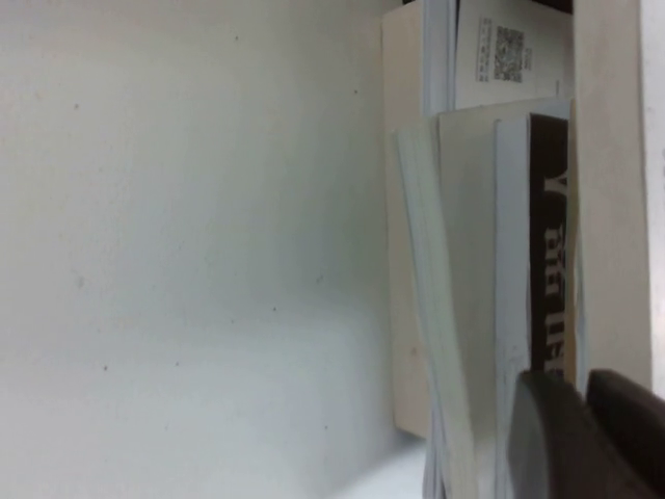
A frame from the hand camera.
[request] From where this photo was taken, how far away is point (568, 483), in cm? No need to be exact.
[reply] Somewhere near 7 cm.
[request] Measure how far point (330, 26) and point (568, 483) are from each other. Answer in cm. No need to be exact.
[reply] Roughly 24 cm in a straight line.
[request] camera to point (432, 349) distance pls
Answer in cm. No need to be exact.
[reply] The camera is 24 cm from point (432, 349).
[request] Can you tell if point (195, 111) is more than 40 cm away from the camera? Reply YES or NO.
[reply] NO
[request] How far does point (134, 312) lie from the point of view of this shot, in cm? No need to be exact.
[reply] Depth: 22 cm.
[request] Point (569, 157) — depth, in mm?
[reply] Its depth is about 246 mm.
